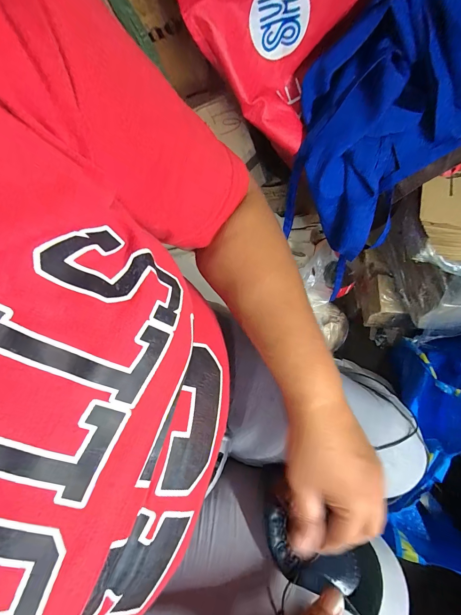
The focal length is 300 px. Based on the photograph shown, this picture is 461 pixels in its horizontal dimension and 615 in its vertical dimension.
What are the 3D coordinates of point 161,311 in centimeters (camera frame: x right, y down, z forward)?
(-3.9, 0.4, 17.5)

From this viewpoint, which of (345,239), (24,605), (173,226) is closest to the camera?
(24,605)

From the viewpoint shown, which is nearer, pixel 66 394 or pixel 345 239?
pixel 66 394

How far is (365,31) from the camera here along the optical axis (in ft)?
1.047

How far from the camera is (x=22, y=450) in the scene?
5.25 inches

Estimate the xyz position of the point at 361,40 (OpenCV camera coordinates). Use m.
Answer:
(0.144, -0.284, 0.328)

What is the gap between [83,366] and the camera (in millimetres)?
147

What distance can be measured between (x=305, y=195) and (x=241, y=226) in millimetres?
353

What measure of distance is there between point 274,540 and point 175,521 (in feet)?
0.387

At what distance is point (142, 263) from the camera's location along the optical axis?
171mm

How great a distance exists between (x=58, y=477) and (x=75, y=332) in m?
0.066

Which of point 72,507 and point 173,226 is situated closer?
point 72,507

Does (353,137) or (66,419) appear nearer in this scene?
(66,419)

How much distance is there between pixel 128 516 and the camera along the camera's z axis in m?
0.162

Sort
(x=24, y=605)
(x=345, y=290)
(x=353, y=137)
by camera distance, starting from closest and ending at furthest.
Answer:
(x=24, y=605)
(x=353, y=137)
(x=345, y=290)

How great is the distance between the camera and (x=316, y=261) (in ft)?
1.861

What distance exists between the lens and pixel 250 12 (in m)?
0.314

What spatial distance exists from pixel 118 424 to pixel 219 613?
0.803 ft

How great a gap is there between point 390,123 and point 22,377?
1.434 feet

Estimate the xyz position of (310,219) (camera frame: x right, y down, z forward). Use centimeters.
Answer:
(16.4, -17.2, 59.5)

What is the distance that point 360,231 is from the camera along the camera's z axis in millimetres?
412

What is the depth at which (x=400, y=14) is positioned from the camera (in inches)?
12.00

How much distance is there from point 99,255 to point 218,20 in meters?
0.294
